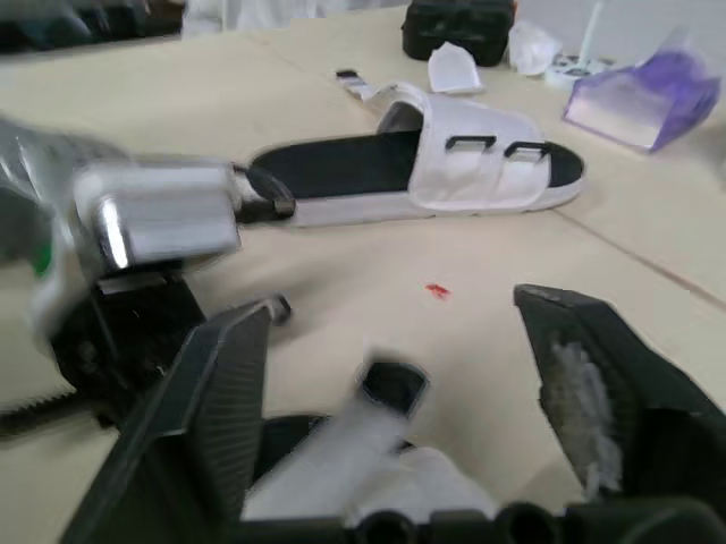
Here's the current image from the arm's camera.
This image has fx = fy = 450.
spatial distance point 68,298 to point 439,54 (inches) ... 17.3
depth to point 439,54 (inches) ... 18.5
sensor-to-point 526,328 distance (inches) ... 4.0
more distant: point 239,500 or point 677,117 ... point 677,117
